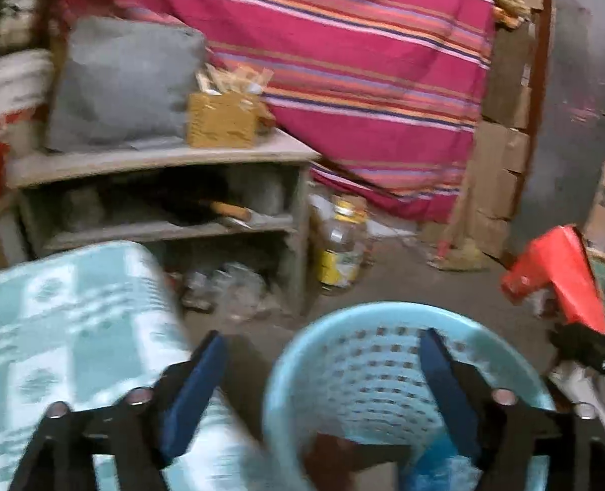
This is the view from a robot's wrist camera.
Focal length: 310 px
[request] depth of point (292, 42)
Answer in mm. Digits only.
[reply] 856
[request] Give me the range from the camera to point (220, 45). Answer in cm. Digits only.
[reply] 80.1
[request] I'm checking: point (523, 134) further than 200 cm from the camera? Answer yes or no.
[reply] no
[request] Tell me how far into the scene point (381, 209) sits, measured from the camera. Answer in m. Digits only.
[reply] 1.400
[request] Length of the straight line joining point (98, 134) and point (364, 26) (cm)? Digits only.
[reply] 93.2
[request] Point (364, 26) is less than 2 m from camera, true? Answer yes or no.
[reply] yes
